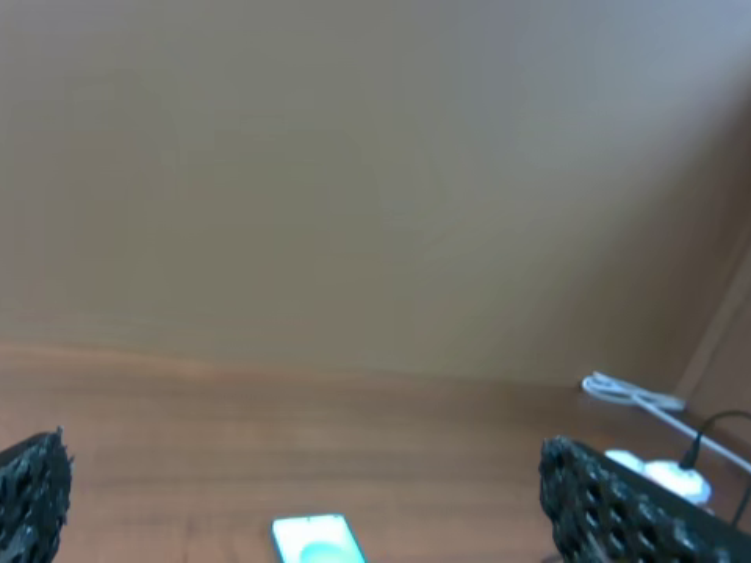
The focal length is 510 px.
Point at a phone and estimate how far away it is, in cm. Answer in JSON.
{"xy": [316, 540], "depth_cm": 41.6}
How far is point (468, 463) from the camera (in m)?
0.593
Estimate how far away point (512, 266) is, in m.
0.775
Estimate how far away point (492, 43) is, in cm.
63.6
